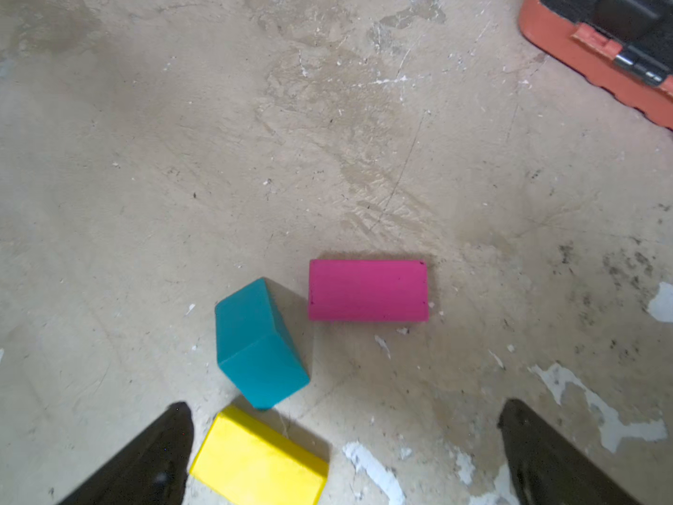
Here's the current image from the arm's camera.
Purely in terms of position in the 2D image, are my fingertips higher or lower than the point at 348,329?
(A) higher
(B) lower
B
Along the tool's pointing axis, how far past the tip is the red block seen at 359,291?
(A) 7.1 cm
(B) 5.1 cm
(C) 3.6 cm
A
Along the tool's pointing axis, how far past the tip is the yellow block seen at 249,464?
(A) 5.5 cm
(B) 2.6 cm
B
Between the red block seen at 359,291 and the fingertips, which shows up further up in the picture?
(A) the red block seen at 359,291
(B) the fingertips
A
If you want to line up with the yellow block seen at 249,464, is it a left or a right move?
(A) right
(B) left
B
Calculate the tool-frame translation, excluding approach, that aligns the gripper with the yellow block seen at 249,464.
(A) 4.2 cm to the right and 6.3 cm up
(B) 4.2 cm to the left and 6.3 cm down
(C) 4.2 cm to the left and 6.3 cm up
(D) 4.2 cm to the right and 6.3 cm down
B
